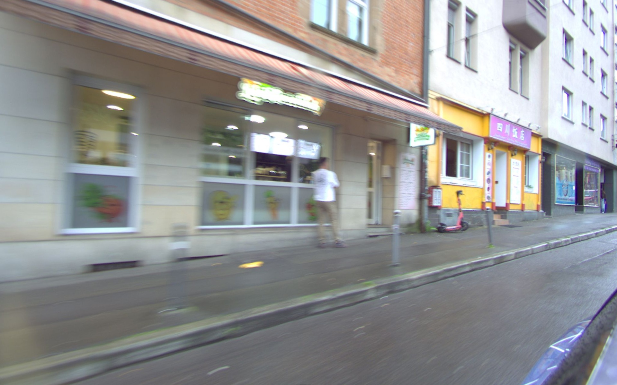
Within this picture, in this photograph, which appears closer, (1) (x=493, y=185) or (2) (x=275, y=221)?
(2) (x=275, y=221)

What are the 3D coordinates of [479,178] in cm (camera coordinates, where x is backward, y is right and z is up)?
(-1129, 621, 34)

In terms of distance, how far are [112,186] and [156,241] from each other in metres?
1.06

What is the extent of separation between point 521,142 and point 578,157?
25.4ft

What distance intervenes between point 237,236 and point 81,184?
8.31 feet

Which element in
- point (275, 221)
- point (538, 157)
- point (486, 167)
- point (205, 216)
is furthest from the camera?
point (538, 157)

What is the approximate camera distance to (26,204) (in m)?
4.19

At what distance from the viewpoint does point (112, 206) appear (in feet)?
16.3

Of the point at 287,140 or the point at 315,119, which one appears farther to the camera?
the point at 287,140

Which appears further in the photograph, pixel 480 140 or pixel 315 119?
pixel 480 140

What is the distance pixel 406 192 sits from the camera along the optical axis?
8.75m

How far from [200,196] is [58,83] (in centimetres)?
256

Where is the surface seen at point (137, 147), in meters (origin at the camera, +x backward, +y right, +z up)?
(-5.15, -2.70, 0.64)

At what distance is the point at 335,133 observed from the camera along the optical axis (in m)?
7.65

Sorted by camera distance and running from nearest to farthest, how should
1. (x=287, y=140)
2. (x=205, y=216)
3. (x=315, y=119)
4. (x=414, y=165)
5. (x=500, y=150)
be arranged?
(x=205, y=216) → (x=315, y=119) → (x=414, y=165) → (x=287, y=140) → (x=500, y=150)

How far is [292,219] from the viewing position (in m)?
6.95

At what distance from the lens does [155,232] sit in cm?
509

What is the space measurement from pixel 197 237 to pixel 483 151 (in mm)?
10209

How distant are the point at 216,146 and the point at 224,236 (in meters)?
10.4

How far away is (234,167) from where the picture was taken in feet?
40.3

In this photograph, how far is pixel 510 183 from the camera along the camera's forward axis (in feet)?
40.2

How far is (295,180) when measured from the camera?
22.9 ft

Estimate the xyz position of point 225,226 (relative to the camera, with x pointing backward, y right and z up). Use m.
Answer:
(-6.07, -1.50, -0.69)
